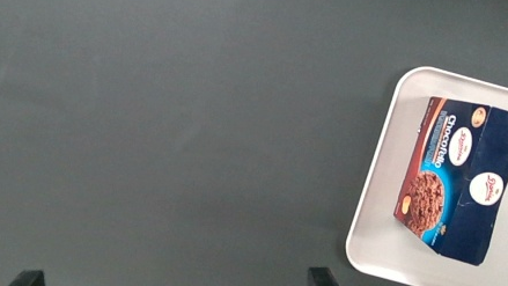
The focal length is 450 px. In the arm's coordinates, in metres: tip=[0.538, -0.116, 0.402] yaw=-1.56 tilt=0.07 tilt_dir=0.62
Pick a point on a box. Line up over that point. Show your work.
Box: pixel (464, 181)
Going straight down, the gripper lands at: (207, 134)
Error right in the image ≈ 0.250 m
Error up in the image ≈ -0.033 m
Image right, in the arm's axes = (cos(yaw), sin(yaw)) = (cos(-1.56), sin(-1.56)) = (0.011, -1.000)
Image up, in the arm's axes = (-sin(yaw), cos(yaw)) = (1.000, 0.011)
Move = error right × image right + error up × image up = 0.250 × (0.011, -1.000) + (-0.033) × (1.000, 0.011) = (-0.030, -0.250) m
Target = tip + move = (0.538, -0.116) + (-0.030, -0.250) = (0.508, -0.366) m
Length of the move = √((-0.030)² + (-0.250)²) = 0.252 m
Lined up before moving (within 0.02 m)? 0.252 ≥ 0.02, so no
